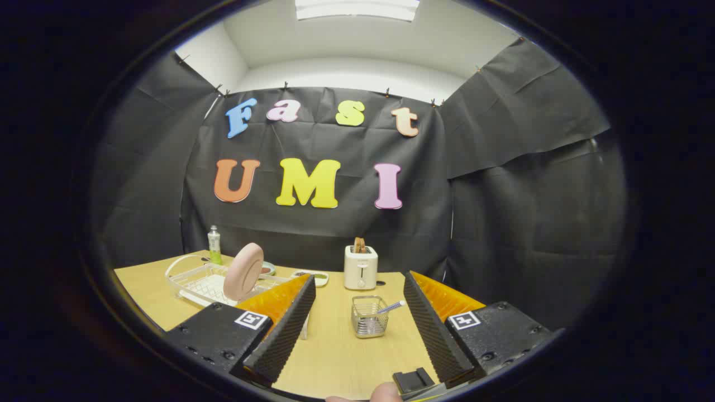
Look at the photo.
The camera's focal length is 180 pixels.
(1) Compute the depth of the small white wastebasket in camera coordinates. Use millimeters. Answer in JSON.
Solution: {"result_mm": null}
(2) How far are the spot at pixel (386,111) and the spot at pixel (419,135) from each other? Use millimeters. Answer in JSON.
Solution: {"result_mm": 280}
